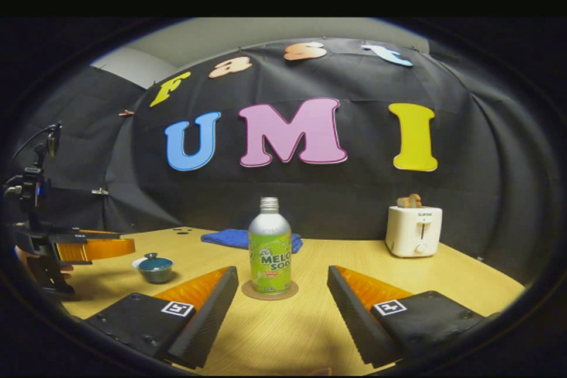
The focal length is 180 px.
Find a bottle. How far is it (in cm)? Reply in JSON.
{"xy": [269, 231], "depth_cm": 25.3}
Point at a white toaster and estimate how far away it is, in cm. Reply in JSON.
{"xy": [414, 222], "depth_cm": 35.3}
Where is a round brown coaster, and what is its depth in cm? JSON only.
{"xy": [248, 291], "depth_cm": 27.0}
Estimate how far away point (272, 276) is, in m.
0.257
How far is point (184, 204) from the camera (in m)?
0.732
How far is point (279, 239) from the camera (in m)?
0.255
